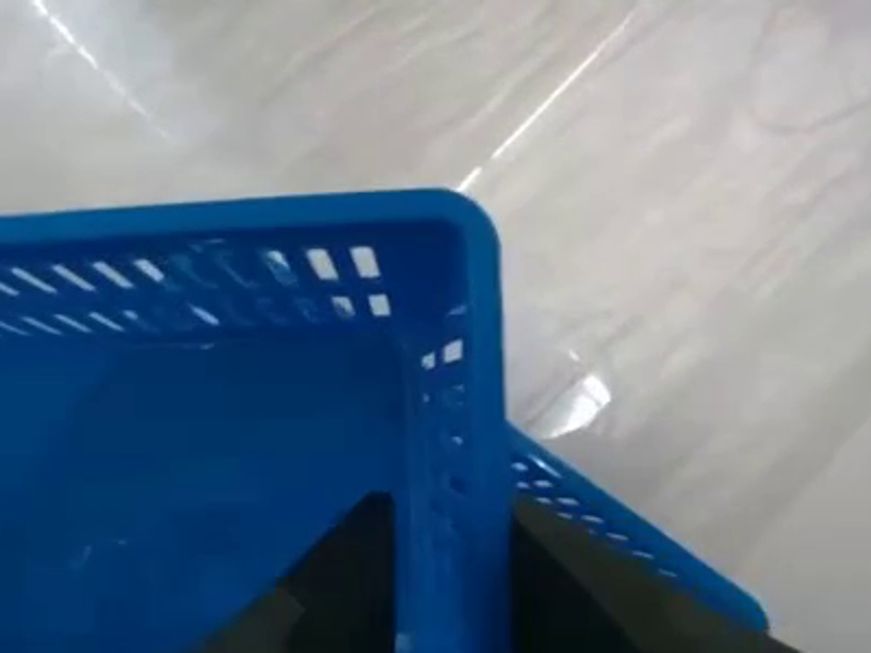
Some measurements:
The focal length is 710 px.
The tilted blue perforated plastic basket at (97, 459) closer than 200 millimetres to the fingertips?
Answer:
Yep
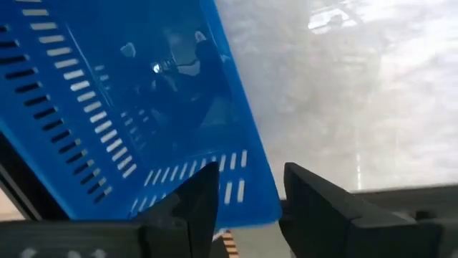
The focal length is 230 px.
The blue basket at (136, 107) closer than 60 millimetres to the fingertips?
Answer:
Nope
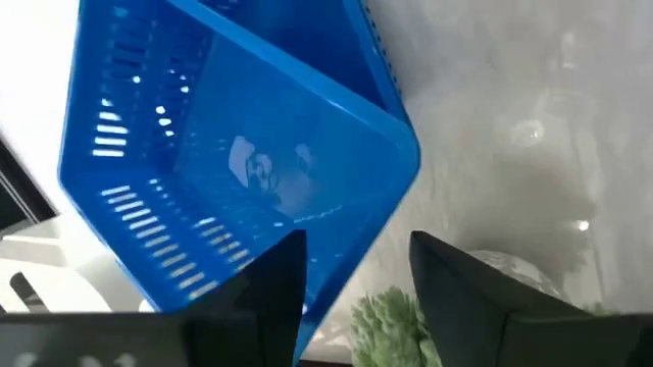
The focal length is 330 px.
The green plant closer than 50 millimetres to the fingertips?
Answer:
Nope
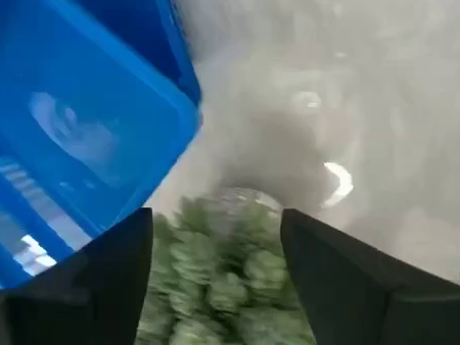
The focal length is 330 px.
The spiky green plant at (216, 262) closer than 84 millimetres to the fingertips?
Answer:
Yep
